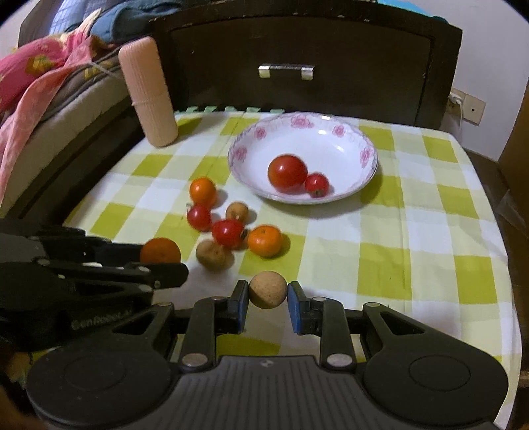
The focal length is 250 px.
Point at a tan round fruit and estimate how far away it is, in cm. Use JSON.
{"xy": [268, 289], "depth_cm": 13.3}
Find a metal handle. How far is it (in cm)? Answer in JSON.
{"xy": [264, 71], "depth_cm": 34.2}
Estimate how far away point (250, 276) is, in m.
0.226
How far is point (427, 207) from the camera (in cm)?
24.9
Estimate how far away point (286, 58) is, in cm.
32.8
